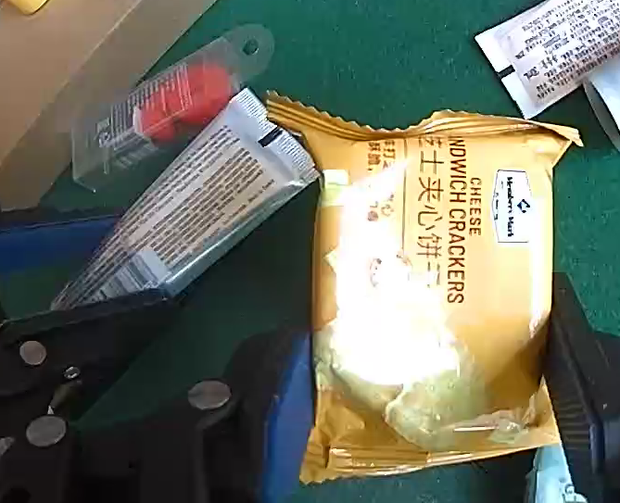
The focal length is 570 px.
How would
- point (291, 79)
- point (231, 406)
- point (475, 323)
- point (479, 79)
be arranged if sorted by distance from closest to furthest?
point (231, 406), point (475, 323), point (479, 79), point (291, 79)

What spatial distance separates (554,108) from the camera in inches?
6.78

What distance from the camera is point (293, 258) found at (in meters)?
0.204

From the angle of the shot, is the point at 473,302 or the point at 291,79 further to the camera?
the point at 291,79

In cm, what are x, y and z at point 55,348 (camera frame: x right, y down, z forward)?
(-5.5, 2.3, 11.2)

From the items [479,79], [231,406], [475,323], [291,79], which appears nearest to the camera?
[231,406]

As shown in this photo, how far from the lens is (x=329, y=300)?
11.0 centimetres

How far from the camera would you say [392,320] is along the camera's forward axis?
4.24 inches

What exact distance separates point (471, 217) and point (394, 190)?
0.016 m

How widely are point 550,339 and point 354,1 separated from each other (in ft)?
0.562

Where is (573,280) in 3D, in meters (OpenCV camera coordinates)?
(0.079, 0.011, 0.160)

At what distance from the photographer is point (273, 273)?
8.11 inches

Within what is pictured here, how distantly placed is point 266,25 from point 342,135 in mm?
148

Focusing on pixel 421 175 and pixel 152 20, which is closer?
pixel 421 175

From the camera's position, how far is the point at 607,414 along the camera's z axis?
0.072 m

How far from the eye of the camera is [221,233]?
162 millimetres

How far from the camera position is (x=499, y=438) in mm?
108

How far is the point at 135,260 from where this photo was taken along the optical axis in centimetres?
15.8

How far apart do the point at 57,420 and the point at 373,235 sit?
0.218ft

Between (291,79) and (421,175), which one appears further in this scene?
(291,79)

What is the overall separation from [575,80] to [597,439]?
5.36 inches

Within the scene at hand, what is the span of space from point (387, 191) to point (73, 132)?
195 millimetres

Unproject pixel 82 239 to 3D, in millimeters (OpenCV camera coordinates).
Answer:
(-70, -1, 166)
